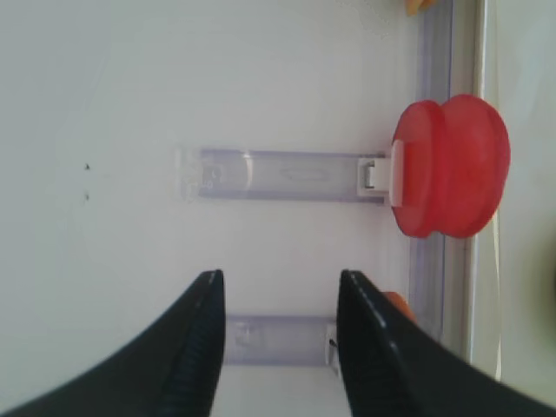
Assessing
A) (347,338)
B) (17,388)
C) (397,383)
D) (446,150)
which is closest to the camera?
(397,383)

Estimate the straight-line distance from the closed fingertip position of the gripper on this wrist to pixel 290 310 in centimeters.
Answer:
18.7

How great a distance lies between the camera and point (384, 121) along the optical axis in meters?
0.30

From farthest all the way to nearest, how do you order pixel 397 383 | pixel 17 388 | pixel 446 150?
pixel 17 388 > pixel 446 150 > pixel 397 383

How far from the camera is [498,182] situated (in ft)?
0.72

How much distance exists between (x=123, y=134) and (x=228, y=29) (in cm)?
10.3

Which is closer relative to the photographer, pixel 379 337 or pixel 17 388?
pixel 379 337

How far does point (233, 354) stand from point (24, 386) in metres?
0.14

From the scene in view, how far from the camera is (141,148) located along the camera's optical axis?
295 millimetres

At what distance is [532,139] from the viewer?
303mm

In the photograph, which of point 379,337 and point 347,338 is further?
point 347,338

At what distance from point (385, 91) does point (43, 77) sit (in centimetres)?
23.6

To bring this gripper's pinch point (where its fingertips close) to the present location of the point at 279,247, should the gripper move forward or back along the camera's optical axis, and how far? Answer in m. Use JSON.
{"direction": "forward", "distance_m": 0.178}

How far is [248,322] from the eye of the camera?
0.977 feet

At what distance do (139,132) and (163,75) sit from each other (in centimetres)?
4.3

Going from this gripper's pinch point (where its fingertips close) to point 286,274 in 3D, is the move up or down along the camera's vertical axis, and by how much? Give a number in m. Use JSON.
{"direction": "down", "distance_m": 0.032}

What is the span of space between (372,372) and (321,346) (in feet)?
0.74

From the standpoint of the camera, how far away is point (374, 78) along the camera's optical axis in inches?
11.86

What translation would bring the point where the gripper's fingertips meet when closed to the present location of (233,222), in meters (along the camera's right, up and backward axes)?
(-0.033, 0.004, -0.177)

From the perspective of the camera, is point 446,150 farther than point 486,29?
No

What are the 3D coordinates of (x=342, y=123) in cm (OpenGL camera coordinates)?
(4.5, 4.6, -30.0)

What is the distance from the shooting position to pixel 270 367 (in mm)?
299

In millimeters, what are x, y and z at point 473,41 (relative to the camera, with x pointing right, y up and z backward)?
(136, 104, -301)

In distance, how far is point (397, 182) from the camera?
0.822 feet

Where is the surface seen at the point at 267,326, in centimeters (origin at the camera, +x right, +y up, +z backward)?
(-0.8, -9.6, -29.8)

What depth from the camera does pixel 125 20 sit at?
0.969ft

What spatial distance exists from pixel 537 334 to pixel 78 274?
12.76 inches
